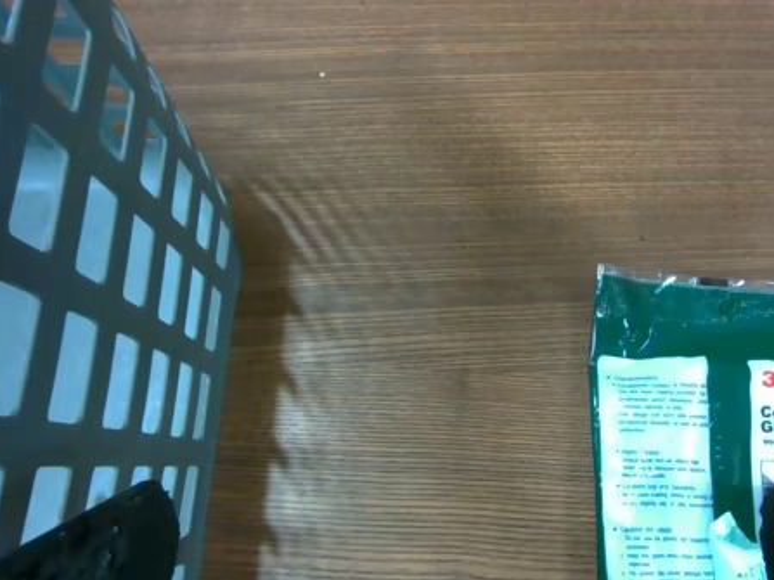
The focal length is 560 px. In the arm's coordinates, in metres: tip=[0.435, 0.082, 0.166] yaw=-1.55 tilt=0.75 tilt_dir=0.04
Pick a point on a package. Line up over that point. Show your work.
Package: at (733, 388)
Going straight down, the gripper lands at: (475, 492)
Offset right in the image ≈ 0.120 m
Offset up in the image ≈ 0.048 m
Image right, in the arm's axes = (cos(yaw), sin(yaw)) = (cos(-1.55), sin(-1.55)) = (0.021, -1.000)
Image up, in the arm's axes = (-sin(yaw), cos(yaw)) = (1.000, 0.021)
Move = offset right × image right + offset up × image up = 0.120 × (0.021, -1.000) + 0.048 × (1.000, 0.021) = (0.051, -0.119) m
Target = tip + move = (0.435, 0.082) + (0.051, -0.119) = (0.486, -0.037) m
Length of the move = √(0.051² + (-0.119)²) = 0.129 m
Lined up already (within 0.02 m)? 0.129 ≥ 0.02, so no
